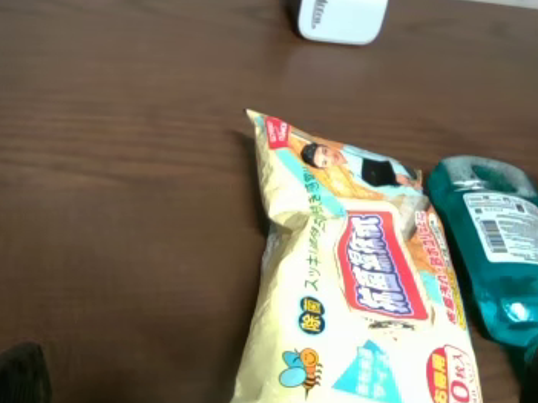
Question: Which of the yellow wipes pack and the blue bottle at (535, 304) is closer to the fingertips of the robot arm?
Answer: the yellow wipes pack

